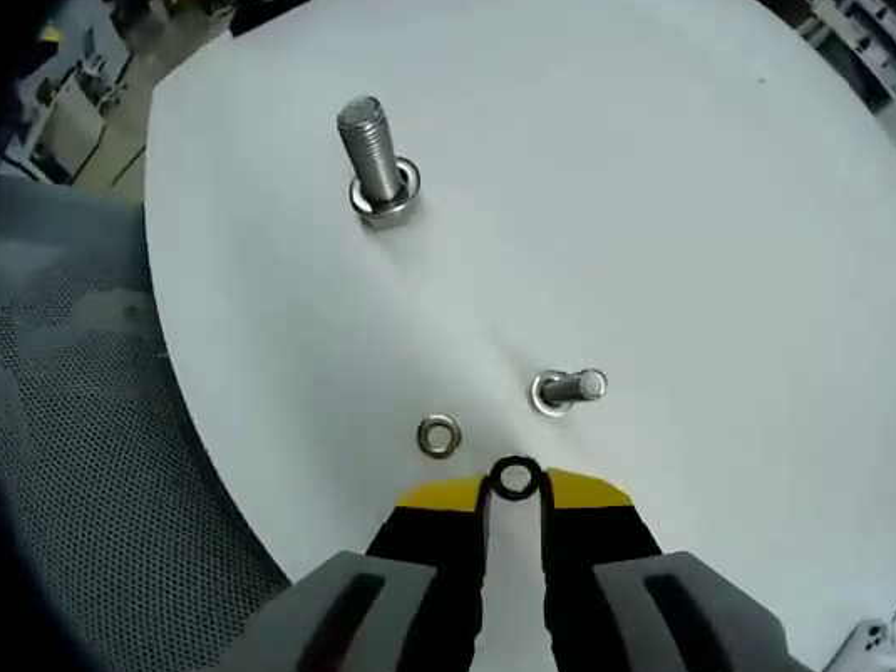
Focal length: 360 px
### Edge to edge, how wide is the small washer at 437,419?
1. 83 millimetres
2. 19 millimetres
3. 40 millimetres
2

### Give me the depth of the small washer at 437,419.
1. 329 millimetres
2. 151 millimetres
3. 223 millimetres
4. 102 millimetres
2

